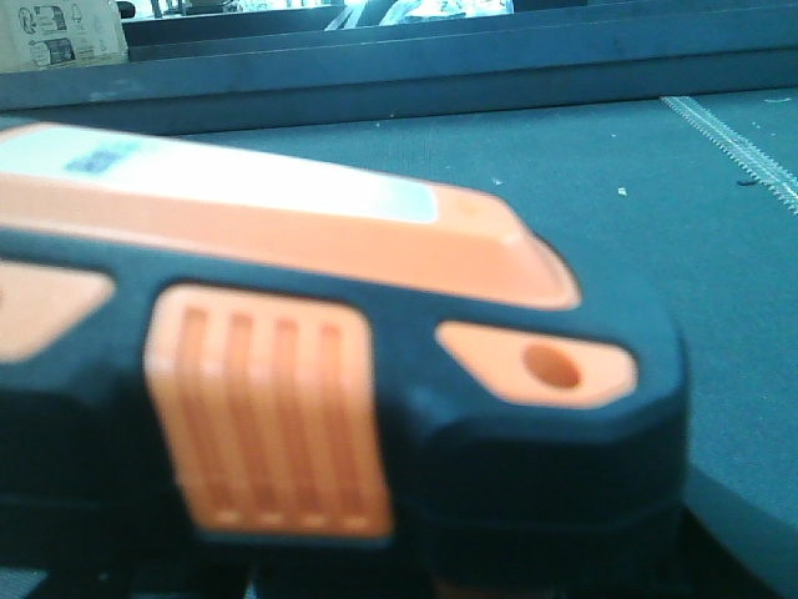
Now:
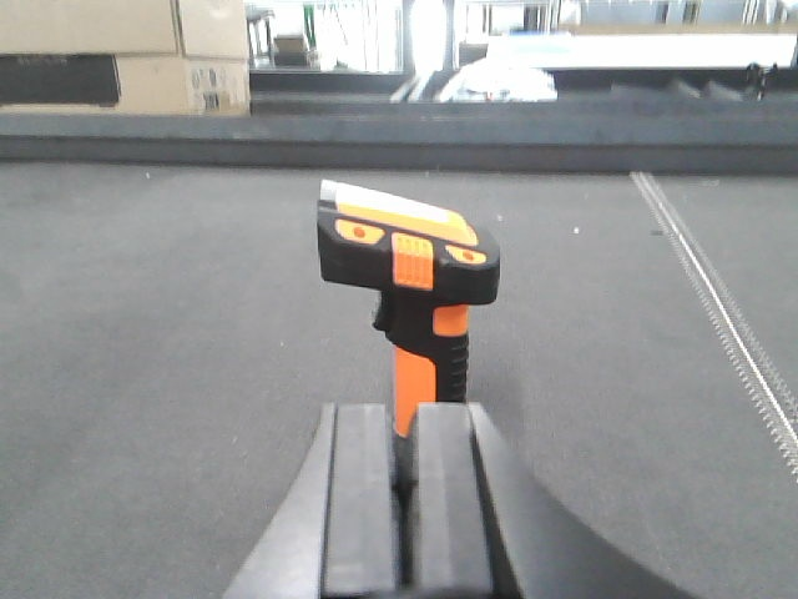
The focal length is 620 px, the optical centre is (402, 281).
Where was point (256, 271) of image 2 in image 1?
hidden
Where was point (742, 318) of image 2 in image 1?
out of view
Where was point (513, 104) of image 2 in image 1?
[483, 18]
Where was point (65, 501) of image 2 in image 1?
out of view
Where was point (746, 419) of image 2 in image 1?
out of view
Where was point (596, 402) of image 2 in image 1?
out of view
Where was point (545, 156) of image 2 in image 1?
[542, 85]
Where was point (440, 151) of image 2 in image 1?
[394, 91]
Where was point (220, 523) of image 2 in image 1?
out of view
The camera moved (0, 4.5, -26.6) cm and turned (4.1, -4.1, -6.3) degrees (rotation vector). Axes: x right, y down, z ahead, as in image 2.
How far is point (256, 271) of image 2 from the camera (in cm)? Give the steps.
In image 1: hidden, so can't triangulate
Depth by eye ≈ 65.8 cm
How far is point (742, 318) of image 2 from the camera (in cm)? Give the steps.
In image 1: out of view, so can't triangulate
Depth by eye ≈ 55.3 cm
